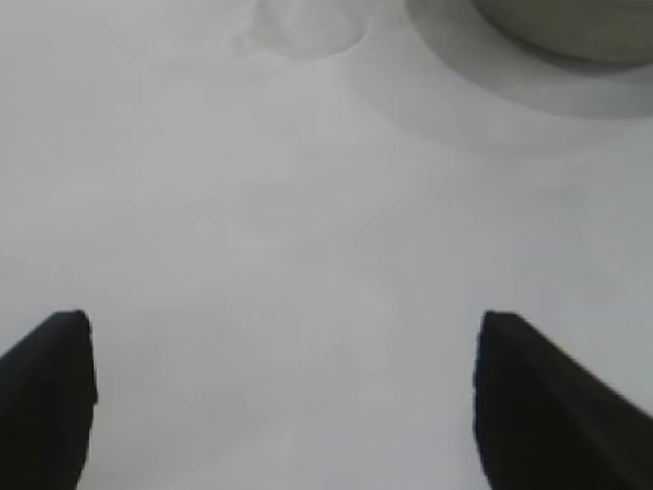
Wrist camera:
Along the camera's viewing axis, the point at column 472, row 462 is 36.1 cm out.
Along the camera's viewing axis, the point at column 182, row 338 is 38.2 cm out.
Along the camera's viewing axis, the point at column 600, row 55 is 43.6 cm out.
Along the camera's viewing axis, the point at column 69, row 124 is 43.7 cm out.
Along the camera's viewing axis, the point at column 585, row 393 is 9.8 cm out.
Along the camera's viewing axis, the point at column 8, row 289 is 39.4 cm out.
